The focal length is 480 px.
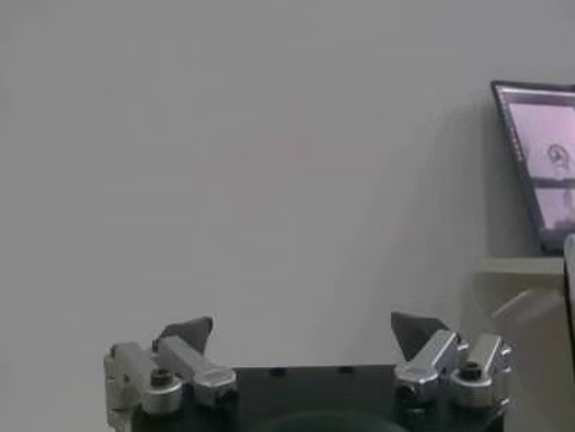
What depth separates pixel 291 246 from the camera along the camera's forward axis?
62.1 cm

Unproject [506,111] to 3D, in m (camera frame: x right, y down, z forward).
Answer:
(0.311, -0.147, 0.668)

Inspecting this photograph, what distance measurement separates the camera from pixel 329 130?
65.0cm

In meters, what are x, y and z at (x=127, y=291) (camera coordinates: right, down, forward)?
(-0.193, 0.091, 0.570)

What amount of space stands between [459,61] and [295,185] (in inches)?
12.70

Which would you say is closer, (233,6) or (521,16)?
(233,6)

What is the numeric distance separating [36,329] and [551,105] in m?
0.751

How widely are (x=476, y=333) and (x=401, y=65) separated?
0.396 metres

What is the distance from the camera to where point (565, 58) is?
2.476 ft

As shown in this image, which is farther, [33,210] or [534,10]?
[534,10]

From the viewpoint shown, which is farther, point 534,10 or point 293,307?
point 534,10

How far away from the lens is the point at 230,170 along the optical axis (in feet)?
2.015

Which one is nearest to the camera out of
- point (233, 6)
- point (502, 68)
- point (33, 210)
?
point (33, 210)

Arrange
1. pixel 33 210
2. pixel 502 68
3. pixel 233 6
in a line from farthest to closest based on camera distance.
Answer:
pixel 502 68 > pixel 233 6 > pixel 33 210

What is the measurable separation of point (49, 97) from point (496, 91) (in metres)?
0.601

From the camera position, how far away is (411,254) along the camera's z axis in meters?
0.656

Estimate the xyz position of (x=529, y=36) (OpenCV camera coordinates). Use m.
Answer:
(0.383, -0.282, 0.744)

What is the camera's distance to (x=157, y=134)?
598 mm

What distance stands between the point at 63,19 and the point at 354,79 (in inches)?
15.07

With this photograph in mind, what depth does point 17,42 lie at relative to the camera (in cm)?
57.2

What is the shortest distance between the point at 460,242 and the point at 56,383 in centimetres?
55.3

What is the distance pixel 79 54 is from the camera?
58.6 cm

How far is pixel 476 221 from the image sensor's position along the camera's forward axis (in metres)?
0.684
